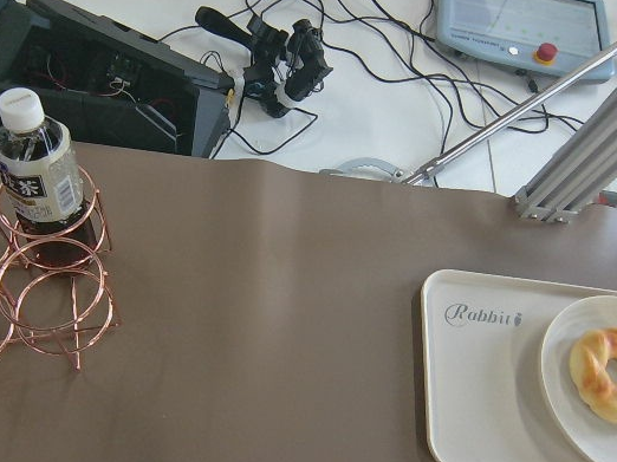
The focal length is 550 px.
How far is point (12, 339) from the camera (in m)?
0.548
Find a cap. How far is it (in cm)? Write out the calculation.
Pixel: (19, 105)
Endpoints: (13, 89), (27, 130)
Apparent size = √((27 - 13)² + (130 - 89)²) = 43 px
Actual size ≈ 3.2 cm
Depth = focal length · actual size / apparent size = 550 · 3.2 / 43 = 40.9 cm
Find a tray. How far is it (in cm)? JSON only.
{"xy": [494, 430], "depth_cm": 54.7}
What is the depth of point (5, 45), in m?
0.638
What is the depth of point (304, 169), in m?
0.807
